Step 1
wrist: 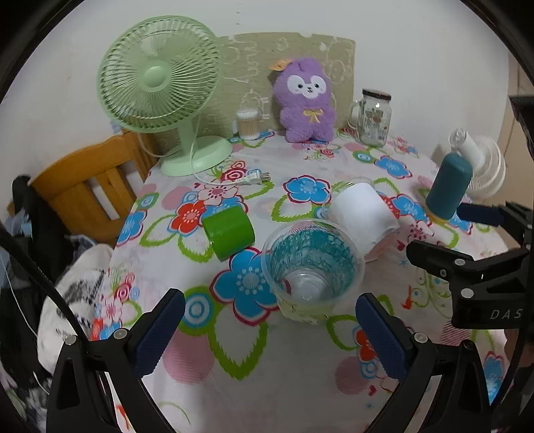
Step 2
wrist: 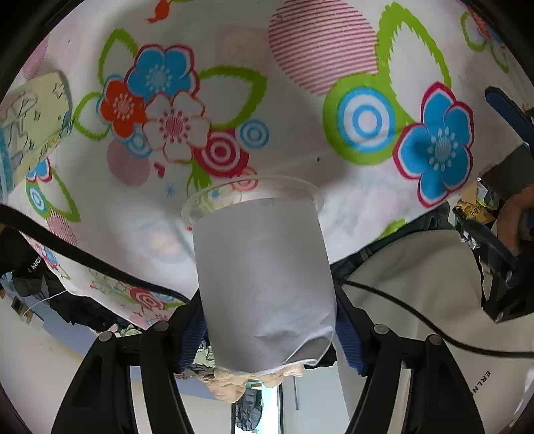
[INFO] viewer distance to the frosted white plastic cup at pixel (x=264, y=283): 74 millimetres
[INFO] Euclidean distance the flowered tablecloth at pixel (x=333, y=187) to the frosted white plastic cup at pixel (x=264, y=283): 75 millimetres
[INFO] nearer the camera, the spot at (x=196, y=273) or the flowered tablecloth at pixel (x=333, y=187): the flowered tablecloth at pixel (x=333, y=187)
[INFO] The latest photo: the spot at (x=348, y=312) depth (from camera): 86 millimetres
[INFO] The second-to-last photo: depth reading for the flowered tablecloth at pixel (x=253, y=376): 148 millimetres
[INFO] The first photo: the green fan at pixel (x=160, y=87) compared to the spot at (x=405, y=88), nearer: the green fan at pixel (x=160, y=87)
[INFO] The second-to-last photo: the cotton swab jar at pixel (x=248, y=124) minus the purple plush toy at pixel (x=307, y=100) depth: 69 millimetres
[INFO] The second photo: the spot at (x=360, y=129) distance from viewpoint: 92 millimetres
